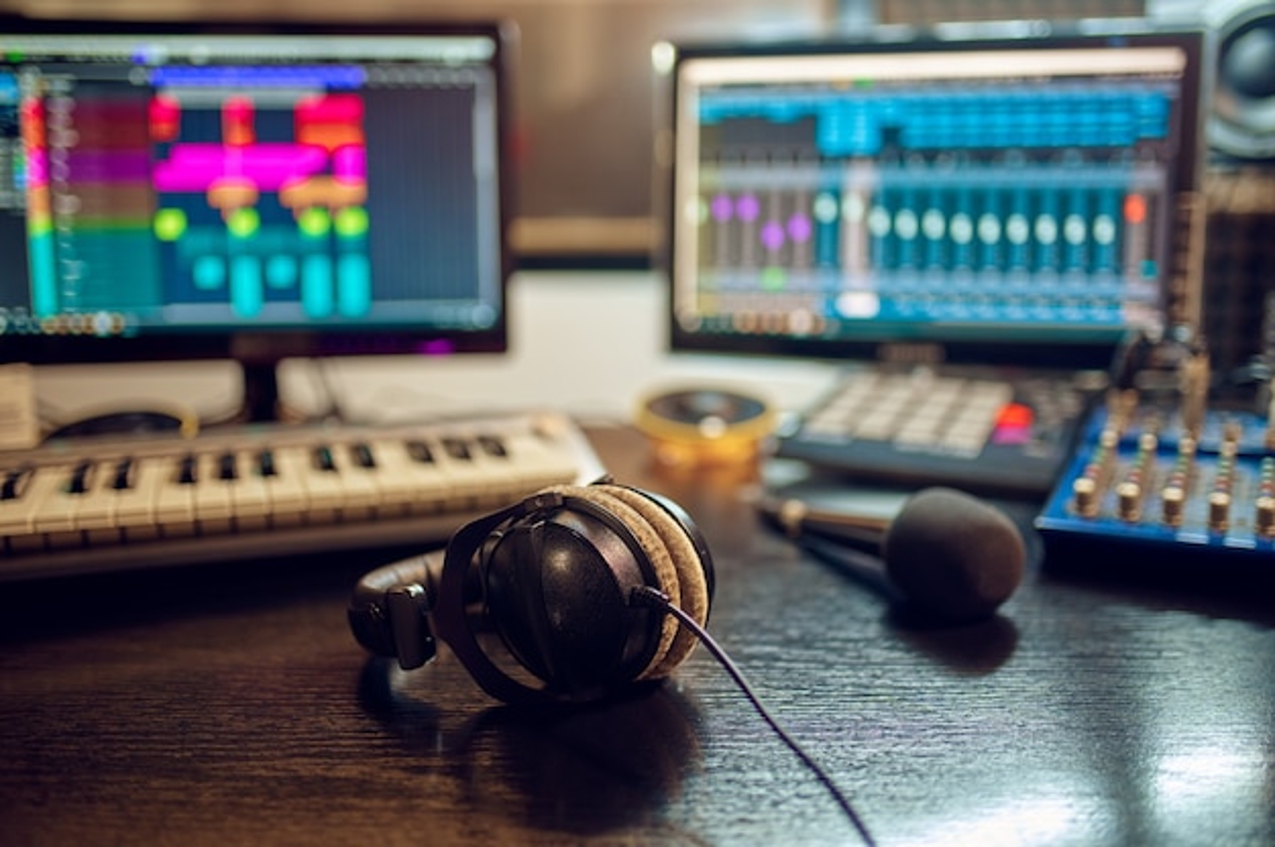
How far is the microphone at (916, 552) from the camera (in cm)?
86.1
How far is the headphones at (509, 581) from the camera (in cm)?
72.9
